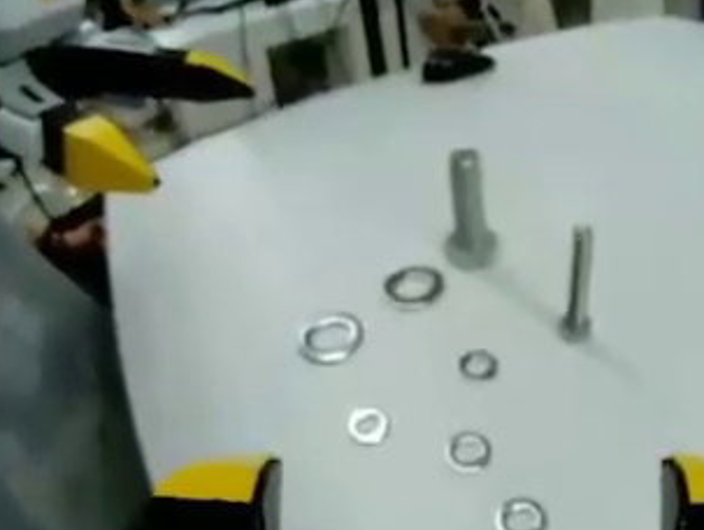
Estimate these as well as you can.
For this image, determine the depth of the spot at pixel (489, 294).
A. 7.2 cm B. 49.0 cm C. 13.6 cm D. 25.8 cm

D.

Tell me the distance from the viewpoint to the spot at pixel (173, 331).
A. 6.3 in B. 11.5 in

B.

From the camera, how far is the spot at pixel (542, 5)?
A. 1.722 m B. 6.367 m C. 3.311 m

A.

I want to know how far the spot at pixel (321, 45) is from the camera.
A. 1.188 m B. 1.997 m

B.

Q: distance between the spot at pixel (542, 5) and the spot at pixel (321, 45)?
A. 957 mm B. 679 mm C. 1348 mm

A.

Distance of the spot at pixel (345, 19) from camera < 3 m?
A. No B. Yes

B.

